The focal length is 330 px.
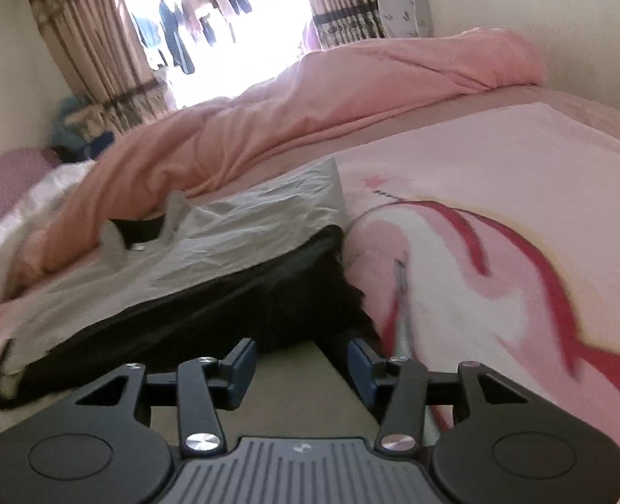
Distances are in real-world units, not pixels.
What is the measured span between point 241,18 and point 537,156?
9.935ft

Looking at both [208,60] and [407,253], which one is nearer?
[407,253]

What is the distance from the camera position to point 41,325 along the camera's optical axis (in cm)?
35.7

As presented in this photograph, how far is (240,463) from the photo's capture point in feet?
0.159

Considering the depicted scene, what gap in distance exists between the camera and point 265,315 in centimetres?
21.8

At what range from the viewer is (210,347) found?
222 millimetres

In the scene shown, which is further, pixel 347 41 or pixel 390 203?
pixel 347 41

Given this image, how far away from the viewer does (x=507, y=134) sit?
0.363 metres

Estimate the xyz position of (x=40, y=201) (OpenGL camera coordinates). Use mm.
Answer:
(-1186, 241, -1093)

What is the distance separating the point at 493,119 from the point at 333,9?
2055 millimetres

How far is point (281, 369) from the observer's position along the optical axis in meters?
0.195

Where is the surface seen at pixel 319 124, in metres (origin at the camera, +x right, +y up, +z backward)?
(0.019, 0.251, -0.621)

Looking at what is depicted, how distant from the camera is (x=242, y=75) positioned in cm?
269.0

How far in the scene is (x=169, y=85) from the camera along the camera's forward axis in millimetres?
1945

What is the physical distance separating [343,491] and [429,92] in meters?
0.720

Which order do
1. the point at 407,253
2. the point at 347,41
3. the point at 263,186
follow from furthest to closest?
the point at 347,41
the point at 263,186
the point at 407,253

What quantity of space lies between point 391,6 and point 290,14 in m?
0.905

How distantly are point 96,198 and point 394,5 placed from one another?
7.311 ft

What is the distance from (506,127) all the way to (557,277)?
0.987 ft

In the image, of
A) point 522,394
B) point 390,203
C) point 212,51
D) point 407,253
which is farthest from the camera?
point 212,51

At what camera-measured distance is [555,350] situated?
0.465 feet

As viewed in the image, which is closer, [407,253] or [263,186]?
[407,253]

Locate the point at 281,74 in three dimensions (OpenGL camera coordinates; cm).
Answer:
(-6.8, 43.5, -72.5)
